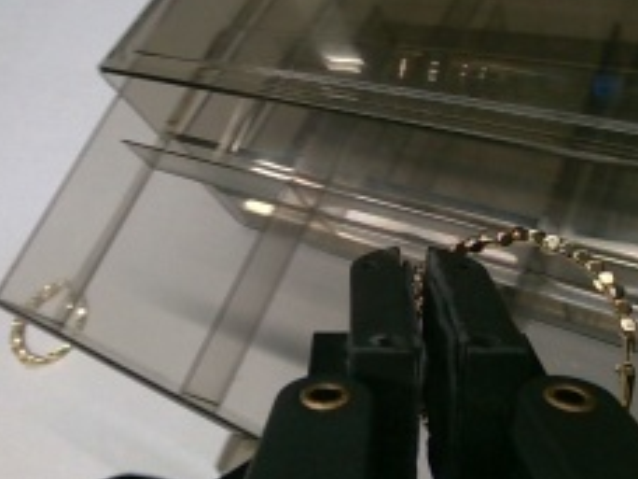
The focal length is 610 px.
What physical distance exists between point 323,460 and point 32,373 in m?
0.277

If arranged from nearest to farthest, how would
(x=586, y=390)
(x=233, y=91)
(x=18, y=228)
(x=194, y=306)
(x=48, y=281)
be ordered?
(x=586, y=390) → (x=233, y=91) → (x=48, y=281) → (x=194, y=306) → (x=18, y=228)

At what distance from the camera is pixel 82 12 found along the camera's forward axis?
44.3 cm

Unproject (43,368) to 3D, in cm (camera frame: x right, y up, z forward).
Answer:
(-13.2, -6.2, 29.7)

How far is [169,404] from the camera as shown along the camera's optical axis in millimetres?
259

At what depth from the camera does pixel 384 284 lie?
9.9cm

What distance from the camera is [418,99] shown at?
15.2 centimetres

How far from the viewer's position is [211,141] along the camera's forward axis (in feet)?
0.709

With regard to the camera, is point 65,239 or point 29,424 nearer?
point 65,239

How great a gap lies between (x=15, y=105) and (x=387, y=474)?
0.418 meters

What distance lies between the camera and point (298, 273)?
265 millimetres

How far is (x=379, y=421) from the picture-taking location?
0.262 feet

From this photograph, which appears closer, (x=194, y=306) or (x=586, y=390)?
(x=586, y=390)

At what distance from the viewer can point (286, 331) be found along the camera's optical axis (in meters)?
0.253

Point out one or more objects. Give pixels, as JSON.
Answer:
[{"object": "bracelet", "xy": [605, 281]}]

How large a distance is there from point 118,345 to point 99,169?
0.108 m

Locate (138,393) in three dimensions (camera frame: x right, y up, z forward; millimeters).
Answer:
(-78, -67, 268)
